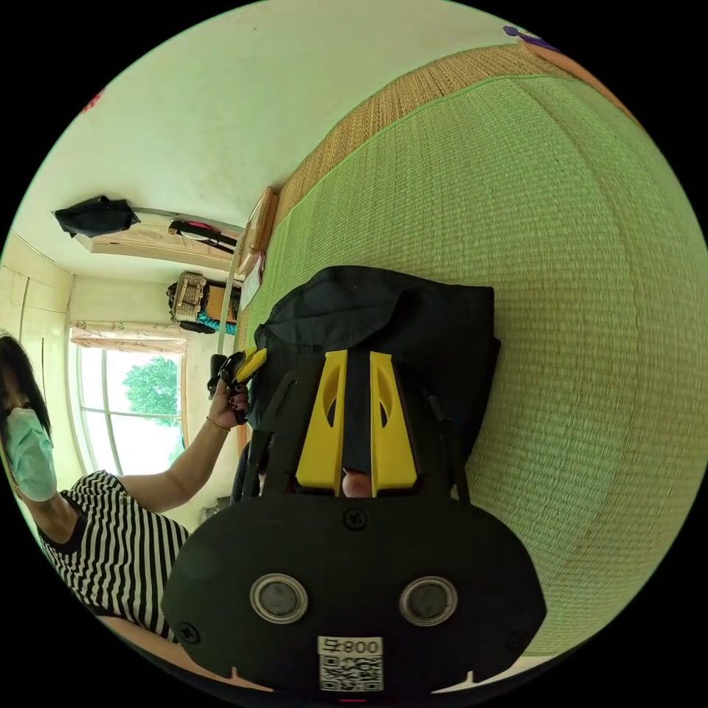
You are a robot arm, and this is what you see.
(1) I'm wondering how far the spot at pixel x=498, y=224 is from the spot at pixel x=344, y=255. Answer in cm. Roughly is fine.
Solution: ~28 centimetres
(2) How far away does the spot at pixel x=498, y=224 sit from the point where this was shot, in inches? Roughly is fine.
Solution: ~6 inches
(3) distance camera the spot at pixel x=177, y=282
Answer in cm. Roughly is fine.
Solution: ~215 centimetres
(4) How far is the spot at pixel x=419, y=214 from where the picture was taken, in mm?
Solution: ~242 millimetres
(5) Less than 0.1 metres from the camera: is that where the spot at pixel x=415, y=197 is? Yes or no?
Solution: no
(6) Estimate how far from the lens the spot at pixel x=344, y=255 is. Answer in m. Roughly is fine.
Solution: ~0.37 metres
